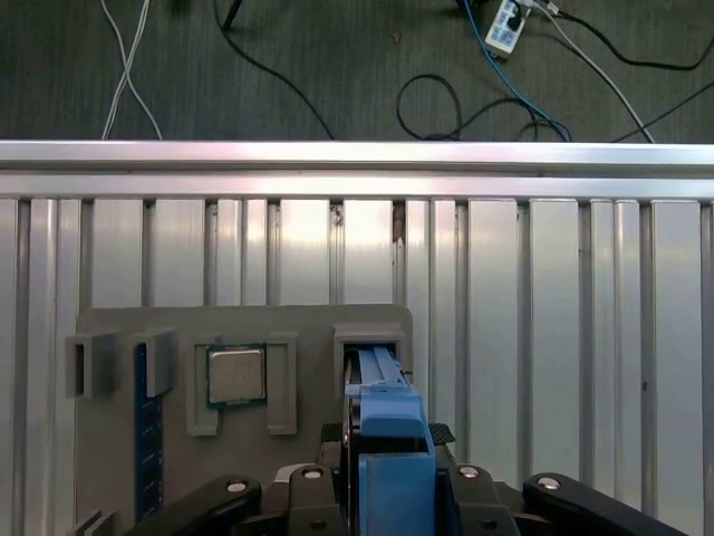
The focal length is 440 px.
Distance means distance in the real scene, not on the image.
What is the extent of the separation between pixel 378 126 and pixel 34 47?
3.032ft

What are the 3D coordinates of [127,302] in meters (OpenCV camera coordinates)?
(-0.144, 0.018, 0.281)

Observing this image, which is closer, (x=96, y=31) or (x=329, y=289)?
(x=329, y=289)

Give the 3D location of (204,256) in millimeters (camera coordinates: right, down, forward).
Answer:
(-96, -11, 284)

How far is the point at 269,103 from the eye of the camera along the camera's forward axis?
113.7 centimetres

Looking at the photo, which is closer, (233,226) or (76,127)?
(233,226)

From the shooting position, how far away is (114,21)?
3.753 feet

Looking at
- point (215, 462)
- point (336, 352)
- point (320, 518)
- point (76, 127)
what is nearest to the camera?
point (320, 518)

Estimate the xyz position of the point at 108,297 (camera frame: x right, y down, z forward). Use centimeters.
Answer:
(-15.7, 1.6, 28.1)

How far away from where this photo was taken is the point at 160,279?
0.924 feet

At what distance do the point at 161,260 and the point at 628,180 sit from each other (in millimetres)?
305

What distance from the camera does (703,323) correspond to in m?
0.285

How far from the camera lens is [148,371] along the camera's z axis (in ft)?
0.816

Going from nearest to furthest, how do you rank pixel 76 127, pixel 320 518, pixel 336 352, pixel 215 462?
1. pixel 320 518
2. pixel 336 352
3. pixel 215 462
4. pixel 76 127

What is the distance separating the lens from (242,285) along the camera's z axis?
28.2 cm

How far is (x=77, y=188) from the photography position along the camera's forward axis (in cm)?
28.1

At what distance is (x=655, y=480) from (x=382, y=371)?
0.222 metres

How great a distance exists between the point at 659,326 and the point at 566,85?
1.069 m

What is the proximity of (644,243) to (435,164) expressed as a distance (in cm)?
14.7

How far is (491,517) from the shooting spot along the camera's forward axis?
0.093 m

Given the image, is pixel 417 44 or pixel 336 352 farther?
pixel 417 44

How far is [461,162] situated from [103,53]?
1231 mm

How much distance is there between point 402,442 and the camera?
5.12 inches
